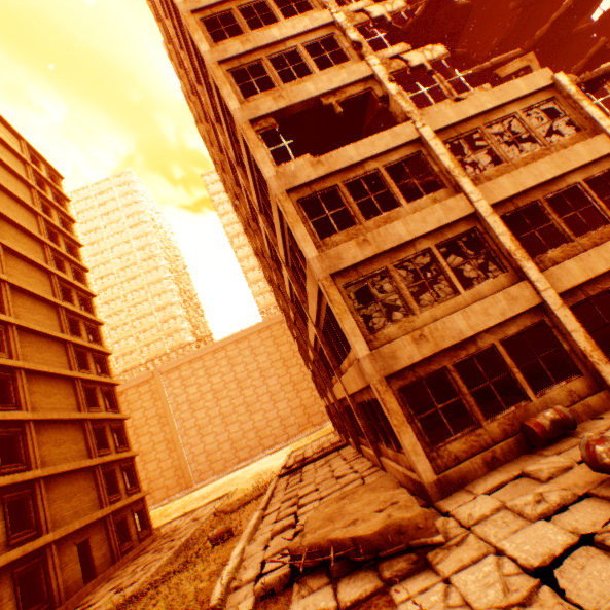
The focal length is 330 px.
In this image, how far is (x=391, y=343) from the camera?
8.33 meters

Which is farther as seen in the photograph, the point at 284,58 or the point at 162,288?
the point at 162,288

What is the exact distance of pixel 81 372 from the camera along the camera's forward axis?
77.4ft

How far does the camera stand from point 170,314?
65524 millimetres

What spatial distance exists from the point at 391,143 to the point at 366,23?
19.2 ft

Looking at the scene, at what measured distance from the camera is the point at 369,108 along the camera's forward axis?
21370mm

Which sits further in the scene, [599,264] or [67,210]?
[67,210]

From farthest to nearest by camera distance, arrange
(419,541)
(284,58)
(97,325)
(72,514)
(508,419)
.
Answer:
(97,325) > (72,514) > (284,58) > (508,419) > (419,541)

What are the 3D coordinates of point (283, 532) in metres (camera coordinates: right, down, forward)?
(-0.66, 6.83, 9.84)

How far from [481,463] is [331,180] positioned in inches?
330

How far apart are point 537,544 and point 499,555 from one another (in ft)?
1.70

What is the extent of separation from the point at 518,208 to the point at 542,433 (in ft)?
20.4

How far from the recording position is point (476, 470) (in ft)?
24.3

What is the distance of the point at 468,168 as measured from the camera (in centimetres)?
2127

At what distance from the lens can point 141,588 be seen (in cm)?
989

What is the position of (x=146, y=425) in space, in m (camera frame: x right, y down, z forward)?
(-24.50, 18.59, 50.10)

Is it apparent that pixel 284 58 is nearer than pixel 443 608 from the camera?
No

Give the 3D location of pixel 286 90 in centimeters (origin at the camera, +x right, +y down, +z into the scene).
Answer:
(-64, -734, 1126)

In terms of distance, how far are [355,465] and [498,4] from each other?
3005 cm

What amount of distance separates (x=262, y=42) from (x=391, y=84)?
4.95 m

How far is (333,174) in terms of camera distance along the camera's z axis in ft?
33.2

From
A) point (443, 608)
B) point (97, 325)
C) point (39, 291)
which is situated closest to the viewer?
point (443, 608)

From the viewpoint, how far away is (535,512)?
502 centimetres
